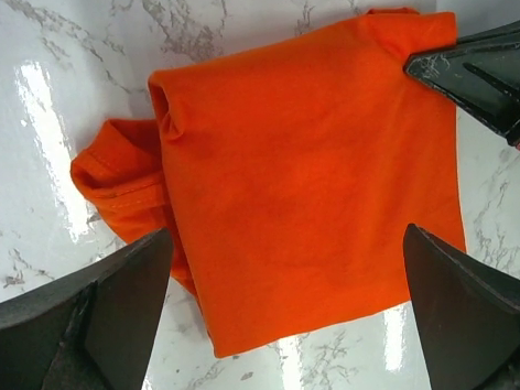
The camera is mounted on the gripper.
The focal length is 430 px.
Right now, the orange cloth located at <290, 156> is 11.5 centimeters from the gripper tips.
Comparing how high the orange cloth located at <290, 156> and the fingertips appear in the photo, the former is higher.
